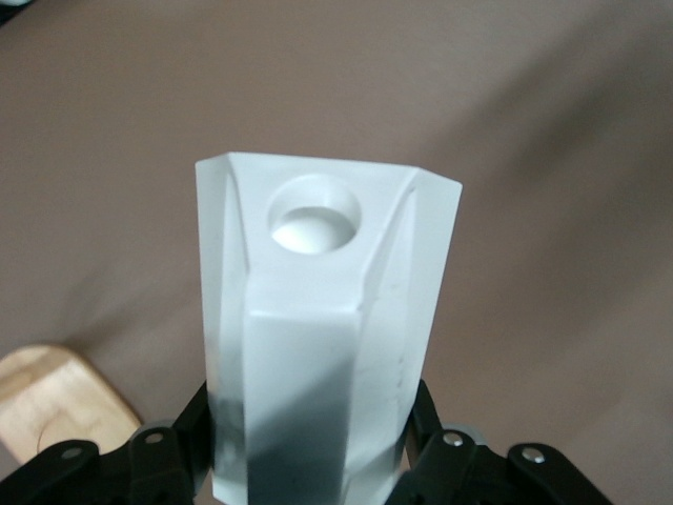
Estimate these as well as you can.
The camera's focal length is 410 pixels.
Pixel column 526, row 459 has a depth from the camera of 10 centimetres.
Pixel column 596, row 225 has a depth from the camera of 54 centimetres.
Pixel column 386, row 346 has a depth from the camera of 11 centimetres.
Pixel column 630, row 117 has a depth from the camera of 53 centimetres.
Pixel column 515, row 296 has a depth from the camera of 54 centimetres.
Pixel column 20, row 247 has a depth from the camera of 49 centimetres.
The 3D distance between pixel column 496, row 148 and pixel column 515, row 296 comes to 19 centimetres.
Straight-line distance, pixel column 386, row 346 to pixel column 630, row 117: 60 centimetres.
